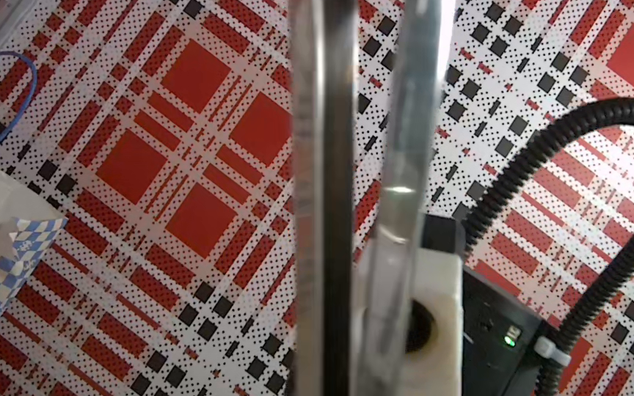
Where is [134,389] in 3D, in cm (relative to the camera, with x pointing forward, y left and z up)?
(66.8, 23.0, -22.4)

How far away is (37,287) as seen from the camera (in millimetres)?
672

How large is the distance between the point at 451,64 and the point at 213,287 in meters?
0.42

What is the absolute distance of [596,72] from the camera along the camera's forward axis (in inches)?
25.13

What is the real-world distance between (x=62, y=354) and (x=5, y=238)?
302mm

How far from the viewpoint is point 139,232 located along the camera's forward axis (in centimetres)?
66.7

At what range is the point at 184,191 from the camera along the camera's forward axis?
66.4cm

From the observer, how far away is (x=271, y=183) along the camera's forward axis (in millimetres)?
659

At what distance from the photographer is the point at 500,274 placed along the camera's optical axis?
645mm

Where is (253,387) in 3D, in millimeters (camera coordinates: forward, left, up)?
(663, 78, -224)

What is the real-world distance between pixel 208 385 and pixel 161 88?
367 millimetres

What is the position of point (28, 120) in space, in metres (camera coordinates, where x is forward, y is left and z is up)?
(0.672, 0.380, 0.099)

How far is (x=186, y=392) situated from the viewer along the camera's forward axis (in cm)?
66.6

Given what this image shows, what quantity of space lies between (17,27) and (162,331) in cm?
42.2

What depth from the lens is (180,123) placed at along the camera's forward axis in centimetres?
66.3

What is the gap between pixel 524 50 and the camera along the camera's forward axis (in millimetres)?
642

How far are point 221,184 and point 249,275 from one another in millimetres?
117

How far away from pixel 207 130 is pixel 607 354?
1.938 ft
